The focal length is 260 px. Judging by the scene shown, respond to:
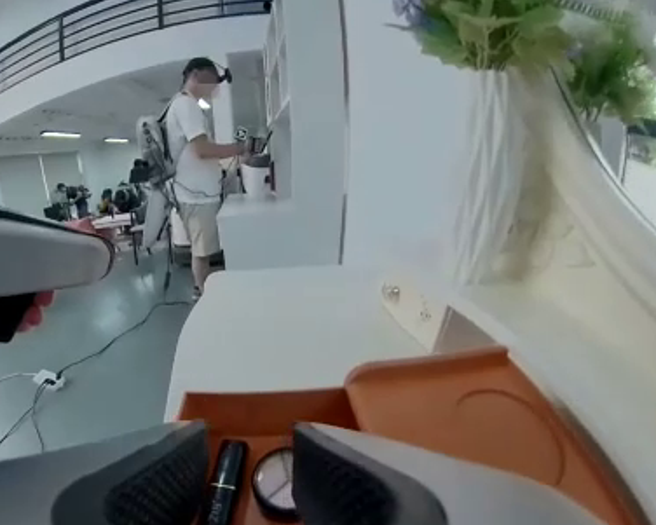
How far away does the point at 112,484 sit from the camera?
0.034m

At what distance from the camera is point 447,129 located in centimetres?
54.1

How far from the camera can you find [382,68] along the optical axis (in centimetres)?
78.2

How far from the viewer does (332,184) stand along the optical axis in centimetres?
121.8

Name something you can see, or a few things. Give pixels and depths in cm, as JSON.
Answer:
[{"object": "black lipstick tube", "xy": [220, 490], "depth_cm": 12.1}, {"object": "round compact", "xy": [274, 484], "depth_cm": 13.4}, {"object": "open orange box", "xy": [278, 410], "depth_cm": 16.9}]

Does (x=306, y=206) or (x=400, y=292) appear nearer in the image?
(x=400, y=292)

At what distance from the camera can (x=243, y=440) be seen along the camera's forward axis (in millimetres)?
170

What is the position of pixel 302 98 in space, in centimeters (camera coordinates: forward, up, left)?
(106.2, 70.5, 7.7)

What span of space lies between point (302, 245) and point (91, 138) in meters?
4.187

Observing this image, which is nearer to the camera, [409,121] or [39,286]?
[39,286]

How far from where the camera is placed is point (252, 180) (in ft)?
7.617

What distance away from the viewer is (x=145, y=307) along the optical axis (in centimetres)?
157.1

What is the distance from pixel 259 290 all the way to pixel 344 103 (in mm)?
1024

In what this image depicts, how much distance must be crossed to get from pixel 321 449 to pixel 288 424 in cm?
12.2

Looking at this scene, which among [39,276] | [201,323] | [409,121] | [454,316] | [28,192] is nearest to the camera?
[39,276]

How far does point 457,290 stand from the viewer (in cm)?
27.7

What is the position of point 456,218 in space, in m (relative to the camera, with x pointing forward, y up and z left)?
(0.277, 0.046, -0.134)

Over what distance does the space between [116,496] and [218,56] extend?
10.991 ft
